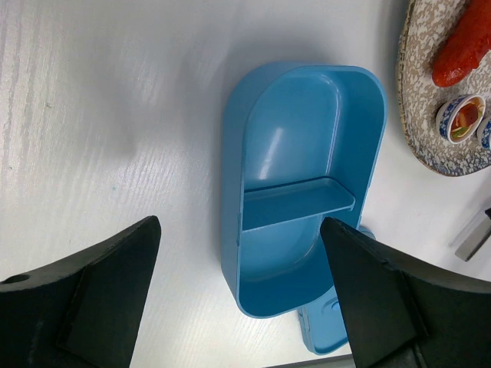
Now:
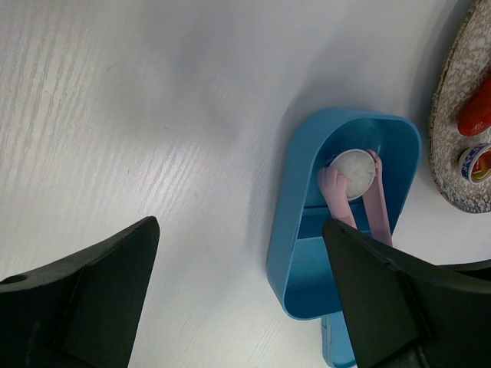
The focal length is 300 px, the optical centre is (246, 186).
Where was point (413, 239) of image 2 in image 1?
[391, 211]
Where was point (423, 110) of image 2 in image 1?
[389, 60]
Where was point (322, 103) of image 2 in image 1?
[260, 59]
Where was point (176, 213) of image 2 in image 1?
[92, 212]
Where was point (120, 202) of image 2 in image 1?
[10, 206]
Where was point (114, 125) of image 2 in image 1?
out of view
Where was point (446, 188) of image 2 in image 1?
[422, 152]
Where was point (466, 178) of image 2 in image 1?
[445, 137]
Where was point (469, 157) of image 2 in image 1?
[447, 112]
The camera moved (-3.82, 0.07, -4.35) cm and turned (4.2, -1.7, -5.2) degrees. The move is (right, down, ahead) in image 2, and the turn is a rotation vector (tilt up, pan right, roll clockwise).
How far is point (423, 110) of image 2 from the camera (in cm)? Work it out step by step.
Same point in image 1: (389, 60)
Lens distortion: small
Without the rotation = (389, 60) rotated by (-4.2, 1.7, 5.2) degrees = (406, 97)
Disparity in x = 406 - 423 = -17 px
Pixels from centre = 406 - 246 = 160 px
Depth = (focal length * move right - pixels from centre * move ahead) / disparity = (300 * (-3.82) - 160 * (-4.35)) / (-17) = (-1146 - (-696)) / (-17) = -450 / (-17) = 26.5 cm
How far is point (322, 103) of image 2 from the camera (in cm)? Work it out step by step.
Same point in image 1: (260, 59)
Lens distortion: small
Without the rotation = (260, 59) rotated by (-4.2, 1.7, 5.2) degrees = (279, 86)
Disparity in x = 279 - 322 = -43 px
Pixels from centre = 279 - 246 = 33 px
Depth = (focal length * move right - pixels from centre * move ahead) / disparity = (300 * (-3.82) - 33 * (-4.35)) / (-43) = (-1146 - (-143.55)) / (-43) = -1002.45 / (-43) = 23.3 cm
